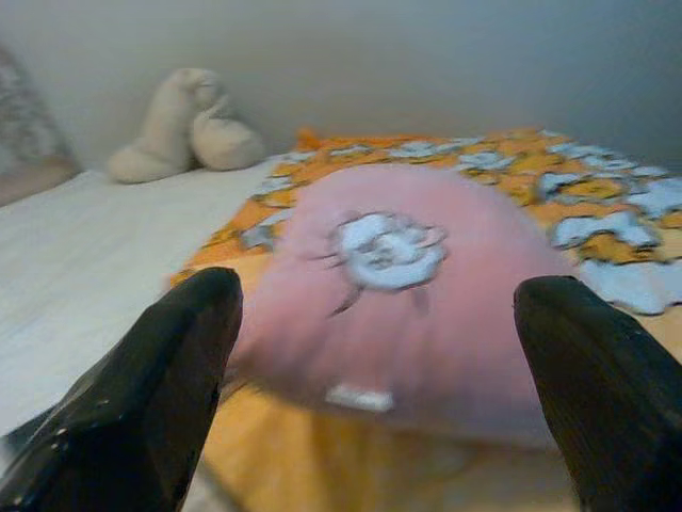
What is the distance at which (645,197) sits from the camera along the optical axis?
2.174ft

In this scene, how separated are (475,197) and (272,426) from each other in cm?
21.5

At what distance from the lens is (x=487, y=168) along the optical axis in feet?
3.158

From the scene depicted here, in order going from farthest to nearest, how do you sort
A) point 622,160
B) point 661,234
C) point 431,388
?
point 622,160 → point 661,234 → point 431,388

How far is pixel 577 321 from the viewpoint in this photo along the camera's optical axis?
78mm

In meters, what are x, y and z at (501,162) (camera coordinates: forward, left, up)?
(0.985, -0.350, 0.212)

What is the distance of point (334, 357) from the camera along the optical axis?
0.204 metres

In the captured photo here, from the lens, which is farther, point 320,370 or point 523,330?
point 320,370

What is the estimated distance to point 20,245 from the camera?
2.747 feet

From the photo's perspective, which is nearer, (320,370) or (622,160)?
(320,370)

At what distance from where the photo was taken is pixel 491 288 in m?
0.233

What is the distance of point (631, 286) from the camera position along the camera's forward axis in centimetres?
43.4

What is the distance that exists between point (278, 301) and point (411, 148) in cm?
108.7

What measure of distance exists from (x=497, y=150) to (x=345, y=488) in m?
1.011

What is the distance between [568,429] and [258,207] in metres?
0.824

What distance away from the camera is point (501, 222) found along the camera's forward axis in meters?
0.287

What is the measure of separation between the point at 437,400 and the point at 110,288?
22.19 inches

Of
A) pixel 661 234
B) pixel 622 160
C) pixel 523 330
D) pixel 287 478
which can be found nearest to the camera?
pixel 523 330

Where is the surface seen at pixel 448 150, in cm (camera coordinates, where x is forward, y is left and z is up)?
(118.0, -27.4, 28.6)

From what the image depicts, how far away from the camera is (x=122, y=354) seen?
0.220ft

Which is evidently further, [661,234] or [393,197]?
[661,234]

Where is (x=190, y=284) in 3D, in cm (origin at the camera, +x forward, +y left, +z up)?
(9.4, 3.4, -0.6)

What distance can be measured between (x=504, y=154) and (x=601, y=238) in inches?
22.23
